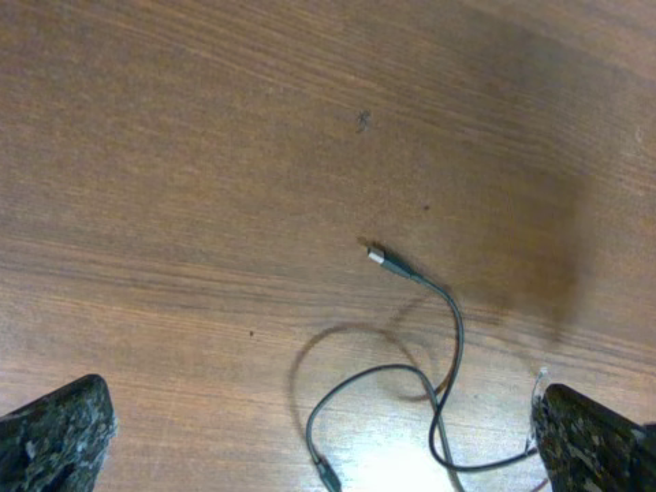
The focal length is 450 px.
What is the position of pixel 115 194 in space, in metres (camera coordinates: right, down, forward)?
(-0.143, -0.035, 0.301)

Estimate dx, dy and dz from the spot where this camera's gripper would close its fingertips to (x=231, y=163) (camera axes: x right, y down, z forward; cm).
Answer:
(-6.9, -9.3, 22.3)

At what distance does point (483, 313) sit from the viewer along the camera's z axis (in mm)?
378

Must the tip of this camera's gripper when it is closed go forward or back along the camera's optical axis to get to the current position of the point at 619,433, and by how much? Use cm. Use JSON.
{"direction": "back", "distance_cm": 2.3}

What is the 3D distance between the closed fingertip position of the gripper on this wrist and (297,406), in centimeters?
26.6

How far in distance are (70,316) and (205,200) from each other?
119 millimetres

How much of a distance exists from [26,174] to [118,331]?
0.118m

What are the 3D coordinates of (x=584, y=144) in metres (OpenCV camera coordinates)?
(0.229, -0.091, 0.390)

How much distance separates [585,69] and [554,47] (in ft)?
0.122

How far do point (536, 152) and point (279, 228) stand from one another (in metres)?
0.231

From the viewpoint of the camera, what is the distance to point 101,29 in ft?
0.955

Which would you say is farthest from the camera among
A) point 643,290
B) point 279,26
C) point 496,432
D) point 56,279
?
point 643,290

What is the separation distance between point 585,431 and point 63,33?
345mm

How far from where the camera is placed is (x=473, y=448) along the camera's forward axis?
38.7 cm

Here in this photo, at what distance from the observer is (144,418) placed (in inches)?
12.48

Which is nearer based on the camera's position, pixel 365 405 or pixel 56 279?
pixel 56 279

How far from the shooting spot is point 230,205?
32.0 centimetres

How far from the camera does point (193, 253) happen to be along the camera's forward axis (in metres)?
0.316

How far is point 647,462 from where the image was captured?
0.214 feet

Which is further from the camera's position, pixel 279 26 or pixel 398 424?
pixel 398 424

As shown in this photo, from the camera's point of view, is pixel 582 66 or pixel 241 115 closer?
pixel 241 115

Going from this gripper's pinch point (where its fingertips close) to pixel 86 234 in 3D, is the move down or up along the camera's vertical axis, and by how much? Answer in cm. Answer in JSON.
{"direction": "up", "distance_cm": 4.2}

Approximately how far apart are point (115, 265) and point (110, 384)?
0.084 m

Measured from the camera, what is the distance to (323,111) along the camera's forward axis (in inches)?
13.02

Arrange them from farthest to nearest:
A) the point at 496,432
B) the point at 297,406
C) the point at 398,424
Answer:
the point at 496,432 → the point at 398,424 → the point at 297,406

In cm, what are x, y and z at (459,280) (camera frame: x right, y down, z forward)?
(11.0, 2.9, 37.0)

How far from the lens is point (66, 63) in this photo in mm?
288
